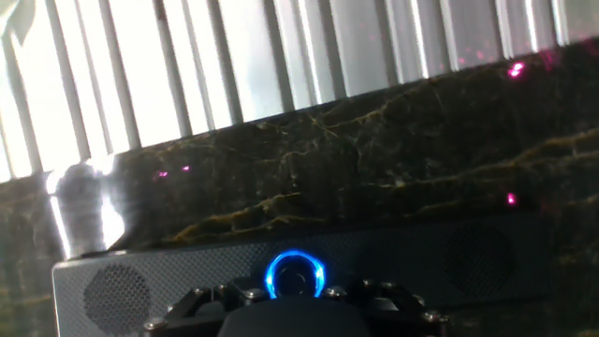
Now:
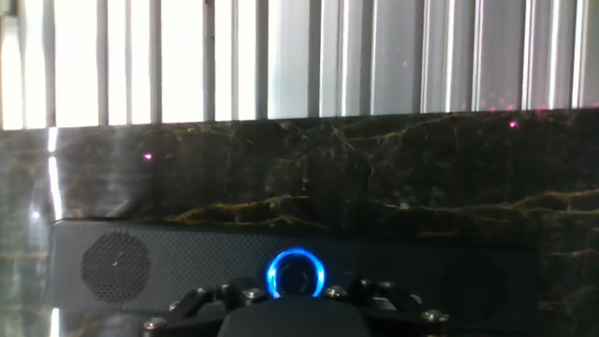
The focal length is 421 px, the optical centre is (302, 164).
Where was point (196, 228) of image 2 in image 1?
[187, 247]
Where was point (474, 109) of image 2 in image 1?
[453, 68]
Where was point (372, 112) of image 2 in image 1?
[349, 94]
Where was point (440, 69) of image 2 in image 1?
[410, 35]
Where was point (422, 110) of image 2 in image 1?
[400, 82]
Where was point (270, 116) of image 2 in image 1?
[246, 119]
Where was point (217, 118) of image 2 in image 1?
[194, 131]
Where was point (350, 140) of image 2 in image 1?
[331, 128]
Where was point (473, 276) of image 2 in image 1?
[477, 244]
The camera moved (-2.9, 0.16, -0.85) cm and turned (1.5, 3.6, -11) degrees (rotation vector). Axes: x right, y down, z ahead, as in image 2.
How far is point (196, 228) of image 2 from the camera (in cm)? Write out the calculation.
In image 1: (187, 247)
Lens distortion: small
With the camera's turn undone = (187, 247) rotated by (-1.5, -3.6, 11) degrees = (142, 234)
Parallax in x = 142 - 196 = -54 px
Pixels from centre = 142 - 302 = -160 px
Depth = (focal length * move right - pixels from centre * move ahead) / parallax = (421 * (-2.9) - (-160) * (-0.85)) / (-54) = (-1220.9 - 136) / (-54) = -1356.9 / (-54) = 25.1 cm
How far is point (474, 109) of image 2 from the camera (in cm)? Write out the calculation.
In image 1: (453, 68)
Lens distortion: small
With the camera's turn undone = (453, 68) rotated by (-1.5, -3.6, 11) degrees = (437, 109)
Parallax in x = 437 - 474 = -37 px
Pixels from centre = 437 - 302 = 135 px
Depth = (focal length * move right - pixels from centre * move ahead) / parallax = (421 * (-2.9) - 135 * (-0.85)) / (-37) = (-1220.9 - (-114.75)) / (-37) = -1106.15 / (-37) = 29.9 cm
